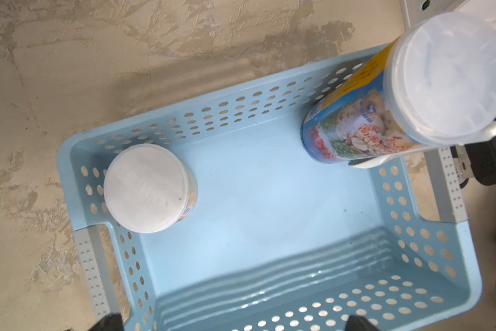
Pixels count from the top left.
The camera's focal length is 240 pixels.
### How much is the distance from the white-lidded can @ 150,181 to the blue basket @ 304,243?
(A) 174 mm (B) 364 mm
A

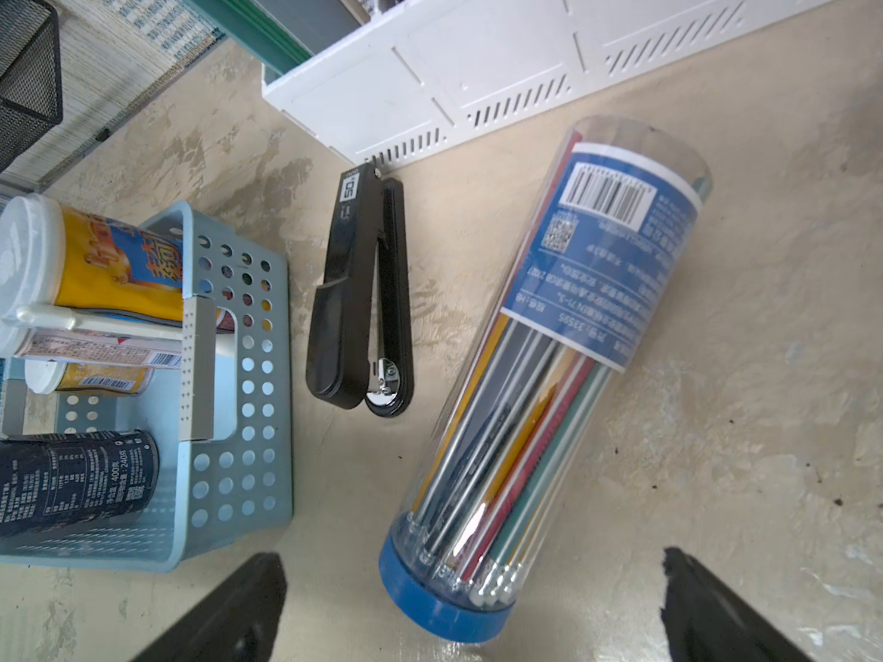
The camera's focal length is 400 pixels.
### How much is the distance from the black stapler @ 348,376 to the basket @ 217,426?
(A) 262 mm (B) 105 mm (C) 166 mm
B

